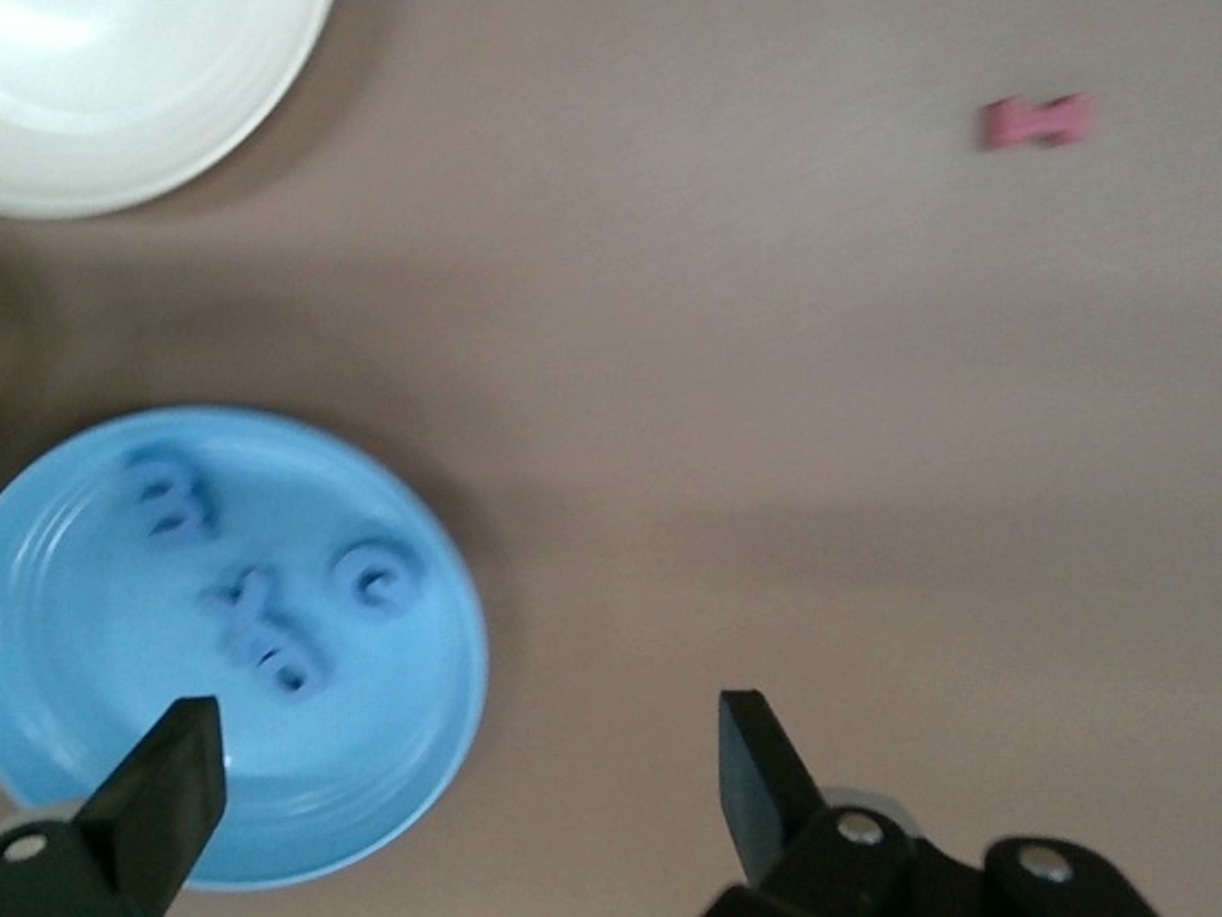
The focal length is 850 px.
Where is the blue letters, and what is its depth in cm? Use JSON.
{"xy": [264, 630], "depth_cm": 32.7}
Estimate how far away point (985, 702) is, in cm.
35.9
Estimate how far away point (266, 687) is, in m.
0.333
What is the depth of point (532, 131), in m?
0.299
